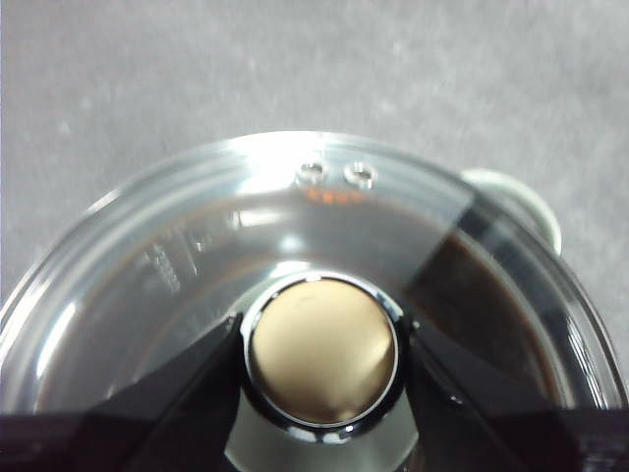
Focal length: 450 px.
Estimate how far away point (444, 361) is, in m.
0.10
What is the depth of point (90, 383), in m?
0.20
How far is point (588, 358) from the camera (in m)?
0.19
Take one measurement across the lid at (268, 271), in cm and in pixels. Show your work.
True size ≈ 23.2 cm
Opposite edges: (28, 275), (564, 268)
Apparent size = √((564 − 28)² + (275 − 268)²) = 536 px
